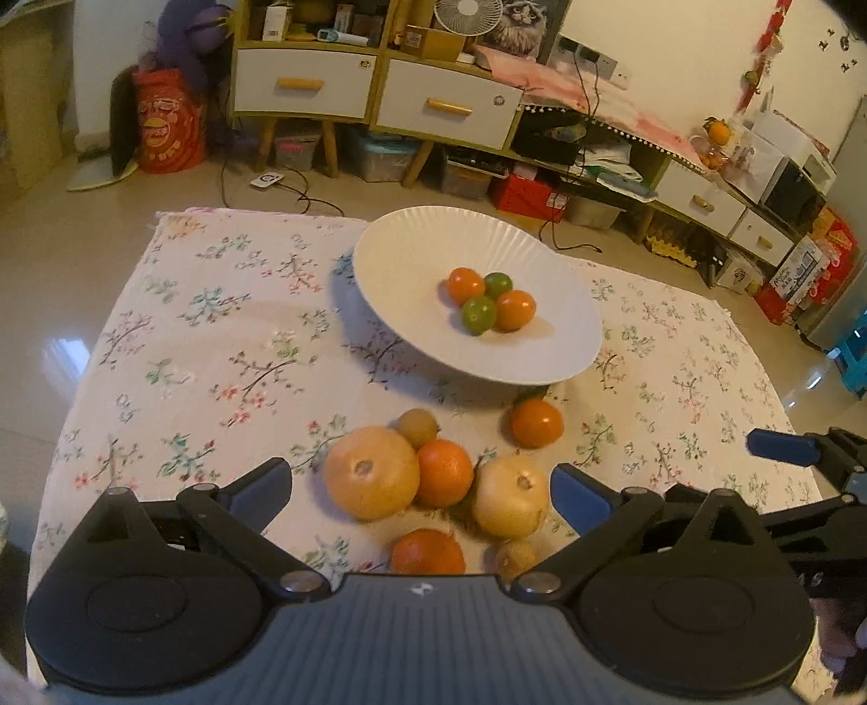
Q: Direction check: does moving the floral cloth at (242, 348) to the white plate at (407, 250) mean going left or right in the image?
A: right
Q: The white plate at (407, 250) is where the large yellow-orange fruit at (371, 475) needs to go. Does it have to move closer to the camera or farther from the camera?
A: farther
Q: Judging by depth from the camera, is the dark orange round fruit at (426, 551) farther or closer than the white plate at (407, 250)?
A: closer
